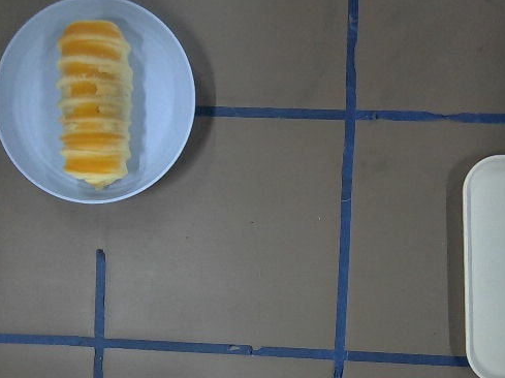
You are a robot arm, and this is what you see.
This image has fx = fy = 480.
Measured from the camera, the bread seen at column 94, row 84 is 43.9 centimeters away.
